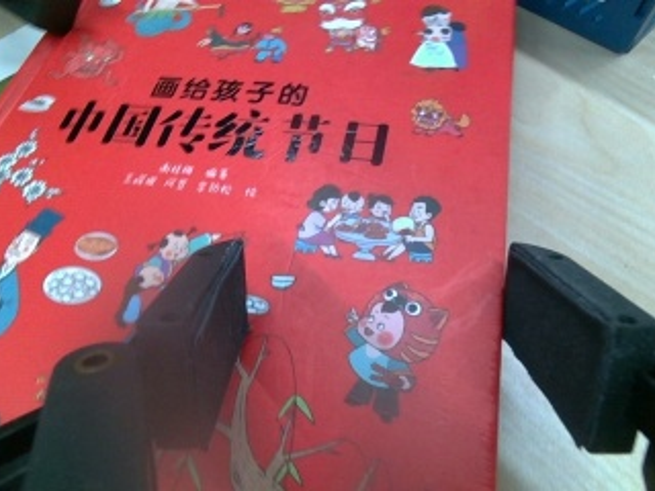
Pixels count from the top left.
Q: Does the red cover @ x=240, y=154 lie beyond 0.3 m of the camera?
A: nope
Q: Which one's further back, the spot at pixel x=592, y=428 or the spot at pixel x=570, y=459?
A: the spot at pixel x=570, y=459
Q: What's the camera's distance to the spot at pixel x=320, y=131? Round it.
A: 0.13 m
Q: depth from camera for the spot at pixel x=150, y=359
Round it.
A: 0.06 m
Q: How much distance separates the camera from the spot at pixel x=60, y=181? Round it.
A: 0.13 m
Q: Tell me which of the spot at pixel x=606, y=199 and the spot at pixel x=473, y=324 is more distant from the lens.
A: the spot at pixel x=606, y=199
